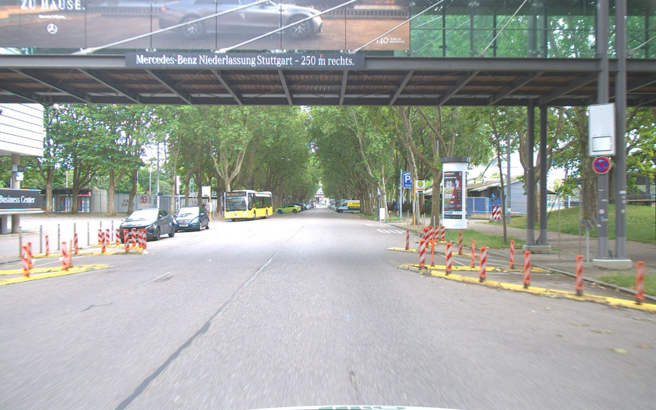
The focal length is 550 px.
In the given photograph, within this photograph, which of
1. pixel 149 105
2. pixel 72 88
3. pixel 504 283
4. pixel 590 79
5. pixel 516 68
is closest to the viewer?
pixel 504 283

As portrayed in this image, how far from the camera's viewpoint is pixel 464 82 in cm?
1560

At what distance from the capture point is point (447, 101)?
742 inches

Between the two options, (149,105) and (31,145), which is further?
(31,145)

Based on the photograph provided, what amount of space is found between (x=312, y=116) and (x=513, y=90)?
5816 cm

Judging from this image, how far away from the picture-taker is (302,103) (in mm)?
18960

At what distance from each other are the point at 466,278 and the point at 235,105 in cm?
1058

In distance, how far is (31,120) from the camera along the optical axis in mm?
30600

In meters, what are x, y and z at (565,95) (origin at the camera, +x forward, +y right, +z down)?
(18.67, 7.87, -3.42)

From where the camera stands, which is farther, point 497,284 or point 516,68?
point 516,68

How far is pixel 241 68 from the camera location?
45.4ft

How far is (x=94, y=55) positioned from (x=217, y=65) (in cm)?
316

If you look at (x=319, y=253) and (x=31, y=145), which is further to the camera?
(x=31, y=145)

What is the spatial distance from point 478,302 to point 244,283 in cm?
449

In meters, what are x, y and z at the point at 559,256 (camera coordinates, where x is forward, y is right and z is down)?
(17.56, 7.20, 1.67)

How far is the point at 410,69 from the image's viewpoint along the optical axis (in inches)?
554

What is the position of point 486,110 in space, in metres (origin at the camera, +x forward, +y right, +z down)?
(21.00, 5.84, -3.32)

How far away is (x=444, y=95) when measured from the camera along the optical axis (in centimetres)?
1827

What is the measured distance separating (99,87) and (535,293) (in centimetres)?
1412

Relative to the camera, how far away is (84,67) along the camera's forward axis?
45.4ft

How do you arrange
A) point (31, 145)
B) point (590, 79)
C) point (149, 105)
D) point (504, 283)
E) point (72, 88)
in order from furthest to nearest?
point (31, 145)
point (149, 105)
point (72, 88)
point (590, 79)
point (504, 283)

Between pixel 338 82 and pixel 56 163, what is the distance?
5314 cm

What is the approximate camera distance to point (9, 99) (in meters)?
18.9
